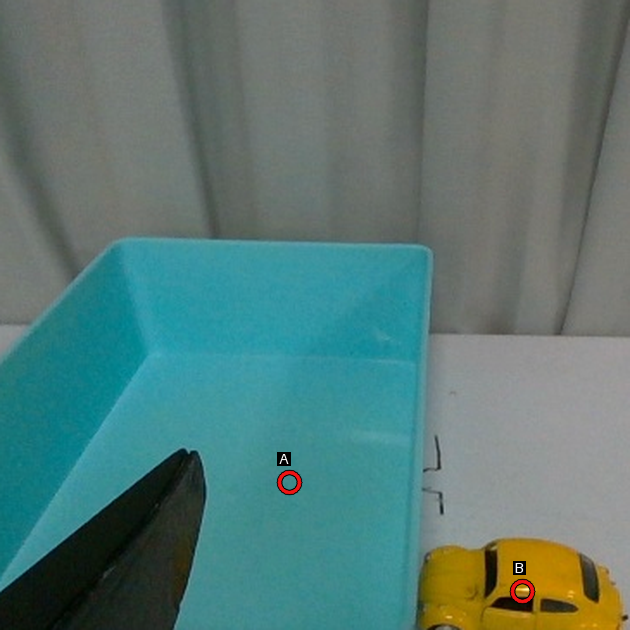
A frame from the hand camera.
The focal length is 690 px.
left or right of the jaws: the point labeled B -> right
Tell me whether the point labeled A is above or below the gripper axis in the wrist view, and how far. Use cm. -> down by 24.8
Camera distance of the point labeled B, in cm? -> 33.5
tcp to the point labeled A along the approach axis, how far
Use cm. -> 25.1
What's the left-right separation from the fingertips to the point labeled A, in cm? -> left by 8.5
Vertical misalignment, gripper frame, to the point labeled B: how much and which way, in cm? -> down by 21.7
